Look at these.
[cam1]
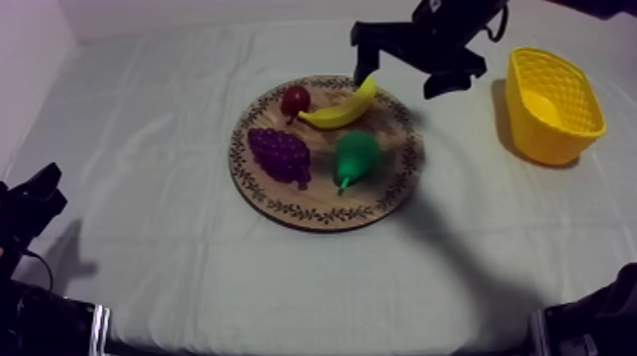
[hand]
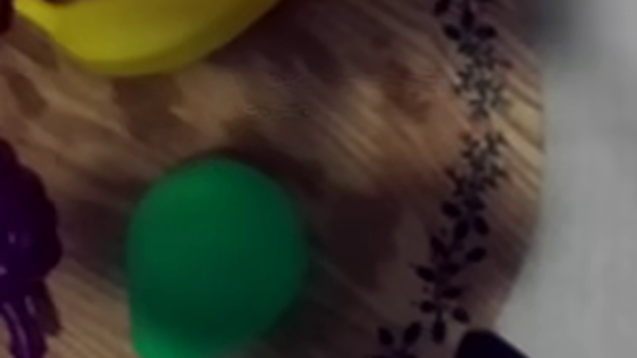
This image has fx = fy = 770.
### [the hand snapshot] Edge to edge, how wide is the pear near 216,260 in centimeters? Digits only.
6.4

